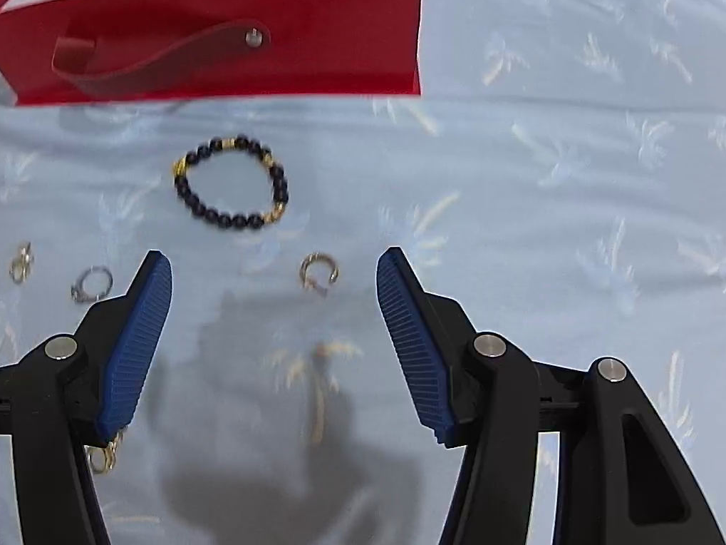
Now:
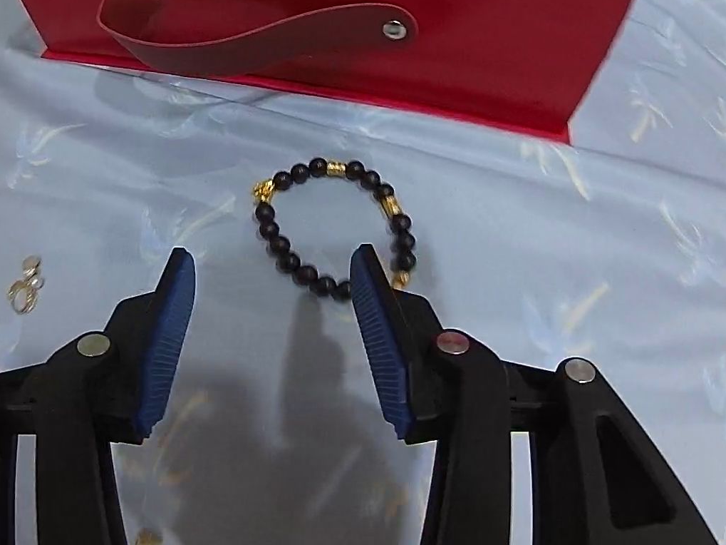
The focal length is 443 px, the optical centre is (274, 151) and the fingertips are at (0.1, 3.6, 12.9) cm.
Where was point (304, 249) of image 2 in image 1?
[210, 200]
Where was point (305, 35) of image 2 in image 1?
[196, 54]
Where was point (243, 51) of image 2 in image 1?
[154, 71]
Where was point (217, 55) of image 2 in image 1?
[138, 79]
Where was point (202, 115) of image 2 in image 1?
[135, 125]
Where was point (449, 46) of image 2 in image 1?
[304, 42]
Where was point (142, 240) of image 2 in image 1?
[100, 216]
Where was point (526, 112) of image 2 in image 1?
[373, 78]
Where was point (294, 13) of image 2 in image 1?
[182, 38]
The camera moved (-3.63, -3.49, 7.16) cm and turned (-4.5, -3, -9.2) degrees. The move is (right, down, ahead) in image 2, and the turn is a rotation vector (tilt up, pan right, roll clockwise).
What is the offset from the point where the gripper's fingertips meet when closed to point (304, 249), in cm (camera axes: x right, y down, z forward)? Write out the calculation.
In image 1: (210, 200)
Lens distortion: small
With the camera's turn undone = (210, 200) rotated by (4.5, 3, 9.2) degrees = (230, 156)
Disparity in y = 156 - 249 = -93 px
Pixels from centre = 156 - 151 = 5 px
Depth = (focal length * move down - pixels from centre * move ahead) / disparity = (443 * (-3.49) - 5 * 7.16) / (-93) = (-1546.07 - 35.8) / (-93) = -1581.87 / (-93) = 17.0 cm
Right of the camera = (x - centre x) * depth / focal length = (304 - 274) * 17.0 / 443 = 1.2 cm
Down from the camera = (y - centre y) * depth / focal length = (249 - 151) * 17.0 / 443 = 3.8 cm
From the fingertips = (right, down, depth) - fingertips = (1.2, 3.8, 17.0) - (0.1, 3.6, 12.9) = (1.1, 0.2, 4.1) cm
Between the fingers? no
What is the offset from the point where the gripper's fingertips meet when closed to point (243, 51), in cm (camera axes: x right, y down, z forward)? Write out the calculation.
In image 1: (154, 71)
Lens distortion: too large to triangulate
Depth ~ 17.9 cm
Right of the camera = (x - centre x) * depth / focal length = (243 - 274) * 17.9 / 443 = -1.3 cm
Down from the camera = (y - centre y) * depth / focal length = (51 - 151) * 17.9 / 443 = -4.0 cm
From the fingertips = (right, down, depth) - fingertips = (-1.3, -4.0, 17.9) - (0.1, 3.6, 12.9) = (-1.4, -7.6, 5.0) cm
Between the fingers? no
